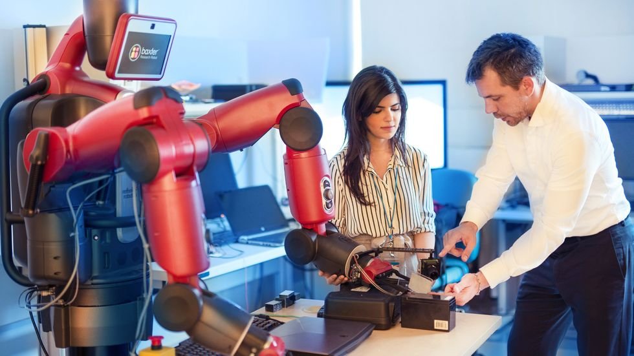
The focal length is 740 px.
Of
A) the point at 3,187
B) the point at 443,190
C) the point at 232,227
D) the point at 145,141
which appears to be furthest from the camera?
the point at 443,190

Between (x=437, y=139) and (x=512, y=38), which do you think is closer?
(x=512, y=38)

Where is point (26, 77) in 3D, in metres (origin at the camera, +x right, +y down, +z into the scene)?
(-1.05, -0.36, 2.67)

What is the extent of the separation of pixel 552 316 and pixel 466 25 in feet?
8.13

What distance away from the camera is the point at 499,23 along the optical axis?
4324 mm

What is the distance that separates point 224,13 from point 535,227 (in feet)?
7.35

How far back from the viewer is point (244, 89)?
349 cm

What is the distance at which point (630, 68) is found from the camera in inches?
157

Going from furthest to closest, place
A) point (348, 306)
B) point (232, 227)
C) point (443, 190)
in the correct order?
point (443, 190)
point (232, 227)
point (348, 306)

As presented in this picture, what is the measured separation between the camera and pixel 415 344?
68.4 inches

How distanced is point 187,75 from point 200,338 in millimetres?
2505

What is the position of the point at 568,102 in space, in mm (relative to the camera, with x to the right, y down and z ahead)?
(736, -222, 2172)

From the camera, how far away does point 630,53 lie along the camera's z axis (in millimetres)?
3988

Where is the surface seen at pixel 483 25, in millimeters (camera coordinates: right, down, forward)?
(982, -900, 4371)

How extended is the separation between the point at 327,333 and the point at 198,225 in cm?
66

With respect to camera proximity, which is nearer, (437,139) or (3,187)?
(3,187)

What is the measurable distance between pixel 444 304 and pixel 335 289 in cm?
162

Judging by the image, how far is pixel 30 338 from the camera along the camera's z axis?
282 centimetres

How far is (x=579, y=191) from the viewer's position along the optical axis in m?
2.04

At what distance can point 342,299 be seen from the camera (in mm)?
1852

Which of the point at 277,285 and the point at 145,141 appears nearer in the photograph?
the point at 145,141

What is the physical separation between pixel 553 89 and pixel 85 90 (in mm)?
1368

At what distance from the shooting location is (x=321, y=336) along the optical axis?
1699 mm
